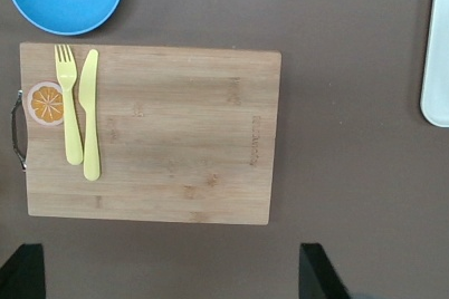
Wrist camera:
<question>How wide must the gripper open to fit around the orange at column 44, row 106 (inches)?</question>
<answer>1.8 in</answer>
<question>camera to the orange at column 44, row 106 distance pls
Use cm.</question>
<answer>55.4 cm</answer>
